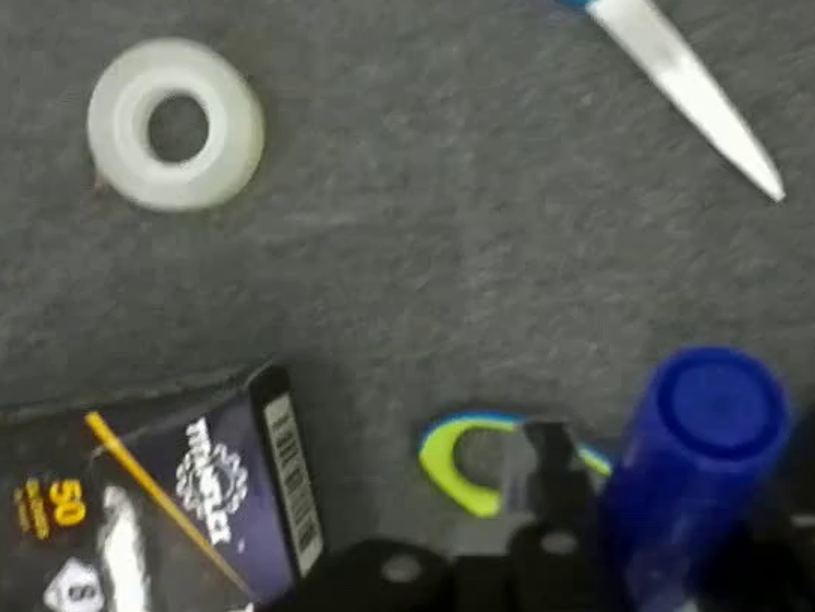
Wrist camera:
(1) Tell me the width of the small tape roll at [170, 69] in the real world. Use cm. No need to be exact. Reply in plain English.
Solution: The small tape roll at [170, 69] measures 6 cm across.
